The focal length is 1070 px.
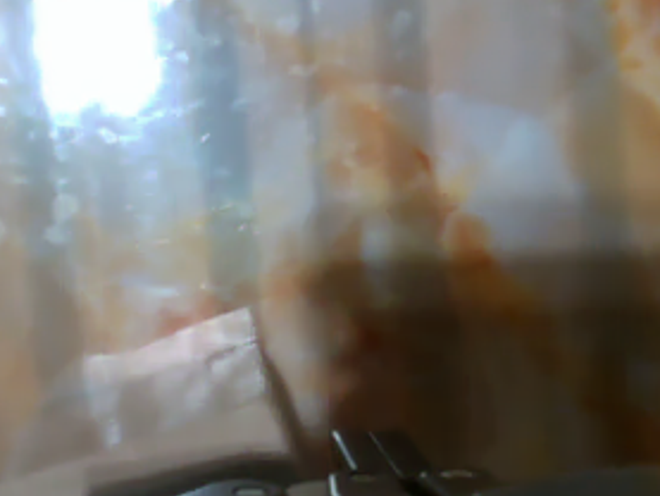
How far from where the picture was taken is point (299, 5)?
0.855 feet

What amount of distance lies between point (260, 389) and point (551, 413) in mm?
71

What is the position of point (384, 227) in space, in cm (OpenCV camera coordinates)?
(1.3, -0.5, 26.7)

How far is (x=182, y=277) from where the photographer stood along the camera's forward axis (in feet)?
0.860

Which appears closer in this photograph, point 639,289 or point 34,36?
point 34,36

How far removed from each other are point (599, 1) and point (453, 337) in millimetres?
88

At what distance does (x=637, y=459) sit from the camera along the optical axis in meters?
0.279

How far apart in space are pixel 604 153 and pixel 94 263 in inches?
4.99

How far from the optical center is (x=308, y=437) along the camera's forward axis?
26.9 cm

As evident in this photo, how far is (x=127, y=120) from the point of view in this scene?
258 millimetres

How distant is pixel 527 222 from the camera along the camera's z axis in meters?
0.271

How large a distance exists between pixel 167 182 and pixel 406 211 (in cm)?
5.9

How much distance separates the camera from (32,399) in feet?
0.854

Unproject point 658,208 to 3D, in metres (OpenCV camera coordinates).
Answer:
(0.079, -0.010, 0.275)

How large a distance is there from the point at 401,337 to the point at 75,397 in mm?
82

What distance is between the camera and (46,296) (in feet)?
0.849

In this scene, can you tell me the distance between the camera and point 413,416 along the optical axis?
27.2 centimetres

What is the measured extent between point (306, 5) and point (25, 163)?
7.9 cm

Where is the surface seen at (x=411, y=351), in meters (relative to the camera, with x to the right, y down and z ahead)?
(0.020, 0.025, 0.270)
